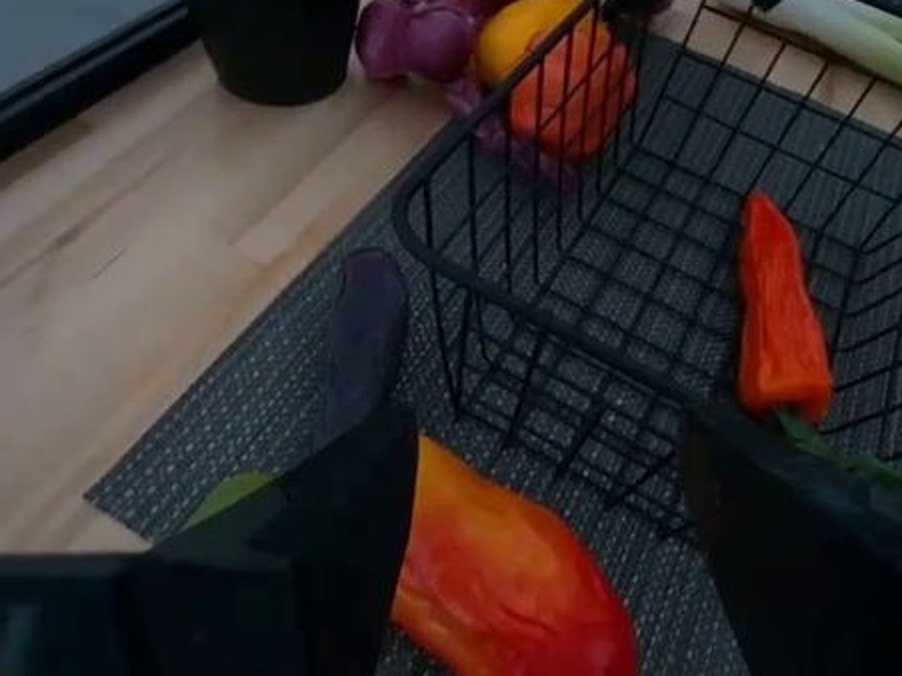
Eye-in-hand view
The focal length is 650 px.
Q1. Tapping the yellow fruit at <525, 21> on its right side as the camera sees it: will that move the yellow fruit at <525, 21> away from the red-yellow pepper at <783, 339>?
A1. yes

Q2. Because of the red-yellow pepper at <783, 339>, which side of the frame is the risky lane, right or left?
A2. right

